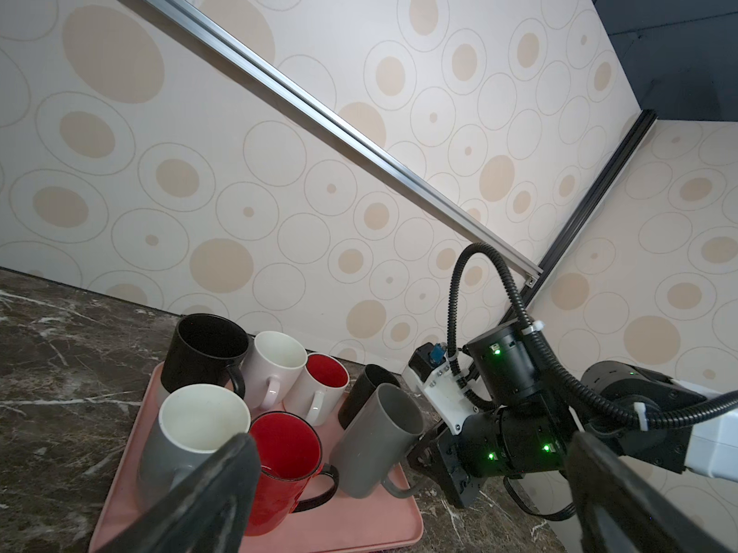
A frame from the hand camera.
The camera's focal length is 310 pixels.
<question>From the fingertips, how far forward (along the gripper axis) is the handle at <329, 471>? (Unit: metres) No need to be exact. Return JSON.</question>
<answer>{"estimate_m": 0.17}</answer>
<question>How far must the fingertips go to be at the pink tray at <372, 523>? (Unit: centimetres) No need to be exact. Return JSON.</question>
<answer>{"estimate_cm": 43}</answer>
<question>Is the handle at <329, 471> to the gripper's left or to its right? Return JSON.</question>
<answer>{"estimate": "left"}</answer>
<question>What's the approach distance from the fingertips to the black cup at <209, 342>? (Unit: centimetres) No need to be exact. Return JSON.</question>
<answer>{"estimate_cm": 28}</answer>
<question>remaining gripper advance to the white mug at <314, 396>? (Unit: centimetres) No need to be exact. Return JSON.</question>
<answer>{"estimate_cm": 28}</answer>
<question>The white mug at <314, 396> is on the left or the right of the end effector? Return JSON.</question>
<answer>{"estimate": "left"}</answer>
